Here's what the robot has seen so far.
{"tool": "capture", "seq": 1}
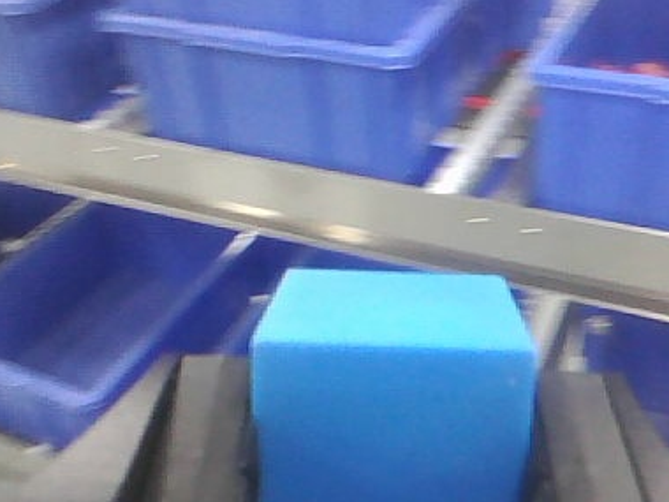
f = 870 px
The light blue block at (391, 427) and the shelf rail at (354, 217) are 86.8 cm apart.
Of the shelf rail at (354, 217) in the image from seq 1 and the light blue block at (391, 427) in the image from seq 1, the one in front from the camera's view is the light blue block.
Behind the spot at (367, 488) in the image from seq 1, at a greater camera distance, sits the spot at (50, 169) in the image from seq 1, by 103.9 cm.
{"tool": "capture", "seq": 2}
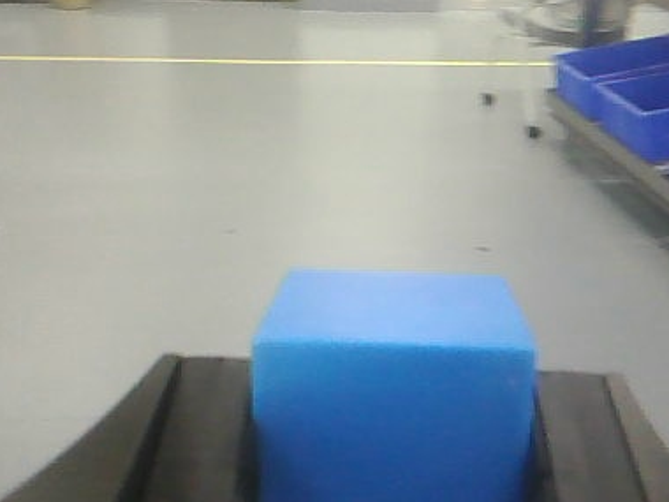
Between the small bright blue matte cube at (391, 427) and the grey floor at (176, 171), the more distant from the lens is the grey floor.
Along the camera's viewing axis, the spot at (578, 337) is 200.8 cm out.
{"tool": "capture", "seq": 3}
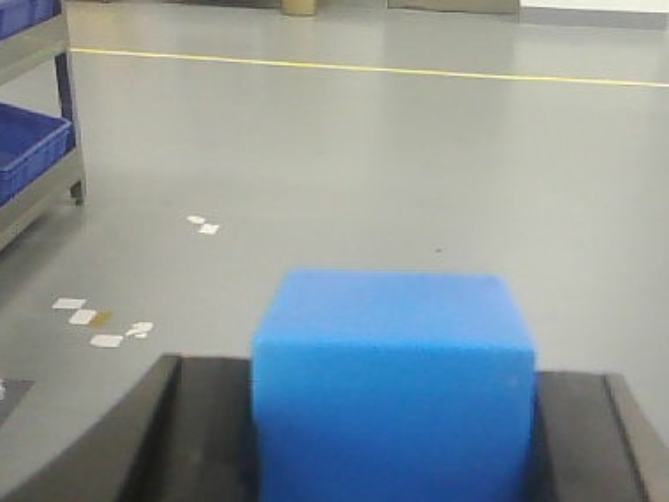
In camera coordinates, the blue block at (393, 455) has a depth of 10.5 cm.
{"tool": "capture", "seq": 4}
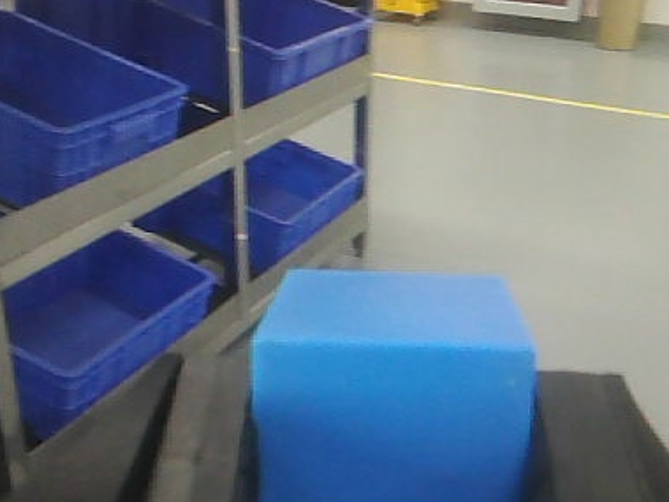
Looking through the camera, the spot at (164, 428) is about 9.6 cm away.
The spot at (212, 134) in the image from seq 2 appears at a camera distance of 321.7 cm.
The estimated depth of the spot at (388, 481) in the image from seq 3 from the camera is 10.6 cm.
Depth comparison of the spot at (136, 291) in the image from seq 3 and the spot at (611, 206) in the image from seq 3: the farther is the spot at (611, 206) in the image from seq 3.
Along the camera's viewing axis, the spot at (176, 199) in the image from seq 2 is 266.4 cm out.
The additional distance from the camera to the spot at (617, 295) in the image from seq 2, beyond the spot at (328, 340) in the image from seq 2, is 207.9 cm.
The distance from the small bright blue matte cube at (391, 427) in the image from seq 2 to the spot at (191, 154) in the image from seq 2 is 297.3 cm.
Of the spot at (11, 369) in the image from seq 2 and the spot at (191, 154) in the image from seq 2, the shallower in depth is the spot at (11, 369) in the image from seq 2.
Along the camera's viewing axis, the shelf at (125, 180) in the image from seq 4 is 143.6 cm out.
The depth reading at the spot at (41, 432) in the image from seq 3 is 166.7 cm.
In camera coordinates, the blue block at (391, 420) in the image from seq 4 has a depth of 10.3 cm.
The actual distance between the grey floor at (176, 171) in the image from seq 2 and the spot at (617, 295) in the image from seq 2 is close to 146.1 cm.
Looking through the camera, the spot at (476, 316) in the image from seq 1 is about 10.8 cm away.
